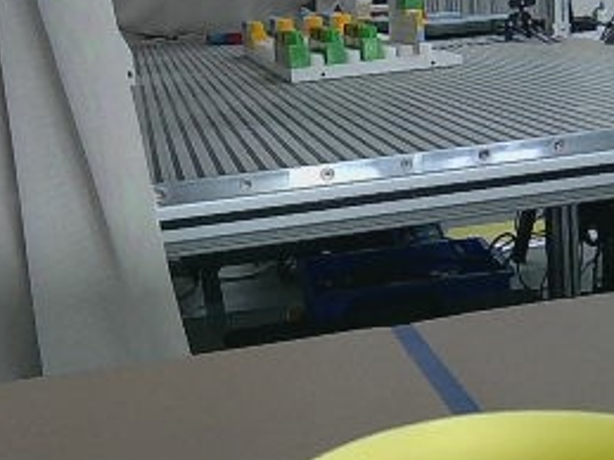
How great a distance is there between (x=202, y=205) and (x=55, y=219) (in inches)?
5.41

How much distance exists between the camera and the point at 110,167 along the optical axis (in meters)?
0.939

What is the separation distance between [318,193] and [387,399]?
0.654m

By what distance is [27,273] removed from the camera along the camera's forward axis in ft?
3.340

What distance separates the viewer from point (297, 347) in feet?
1.579

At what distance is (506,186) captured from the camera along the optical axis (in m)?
1.089

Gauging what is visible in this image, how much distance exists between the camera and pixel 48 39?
93.4 cm

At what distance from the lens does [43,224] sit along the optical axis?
0.974 m

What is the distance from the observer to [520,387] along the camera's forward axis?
40.7 cm

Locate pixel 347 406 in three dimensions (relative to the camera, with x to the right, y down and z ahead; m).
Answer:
(0.015, 0.066, 0.410)

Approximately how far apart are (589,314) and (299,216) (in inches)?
23.41

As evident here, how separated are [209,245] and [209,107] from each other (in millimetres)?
585

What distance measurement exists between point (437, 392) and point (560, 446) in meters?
0.241

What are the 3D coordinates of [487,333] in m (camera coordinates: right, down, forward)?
(0.078, 0.045, 0.472)

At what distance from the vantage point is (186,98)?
172.5 cm

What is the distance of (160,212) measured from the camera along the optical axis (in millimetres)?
1025

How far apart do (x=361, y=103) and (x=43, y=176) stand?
599 mm

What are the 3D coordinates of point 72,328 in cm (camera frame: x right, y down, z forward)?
(-20.5, 8.7, 98.5)
